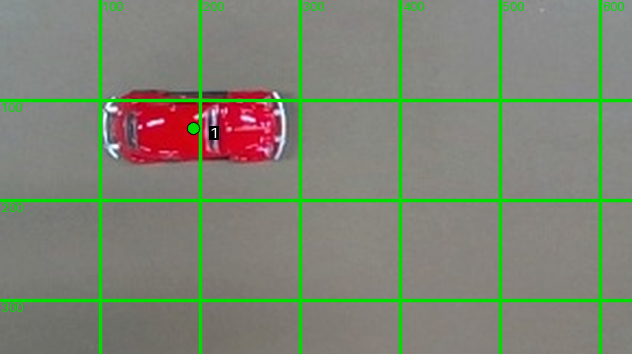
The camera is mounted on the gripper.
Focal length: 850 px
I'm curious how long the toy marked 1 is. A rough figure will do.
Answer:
roughly 12 centimeters
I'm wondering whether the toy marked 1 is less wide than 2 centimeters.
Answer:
nope
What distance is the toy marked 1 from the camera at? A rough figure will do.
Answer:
roughly 53 centimeters
